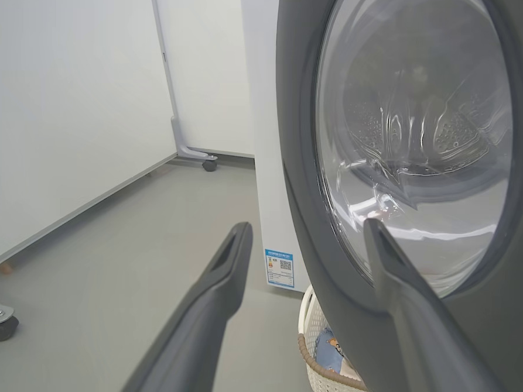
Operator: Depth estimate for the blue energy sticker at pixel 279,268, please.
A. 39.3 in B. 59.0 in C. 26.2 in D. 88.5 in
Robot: C.
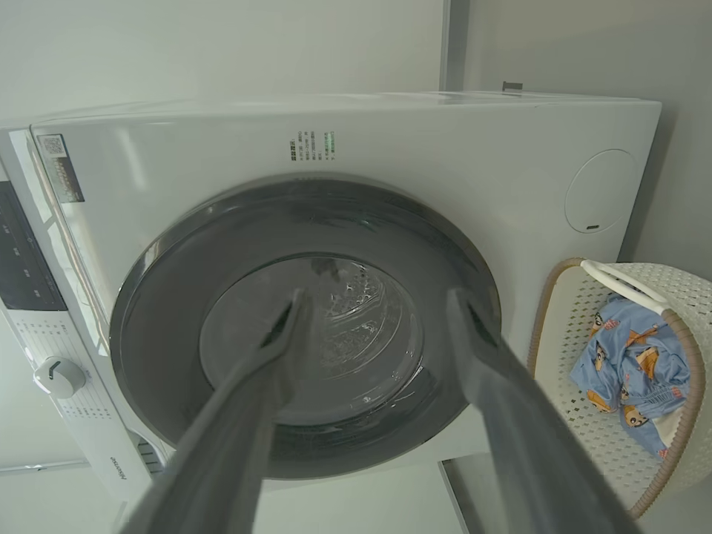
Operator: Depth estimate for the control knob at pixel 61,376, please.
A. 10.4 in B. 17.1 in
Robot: B.
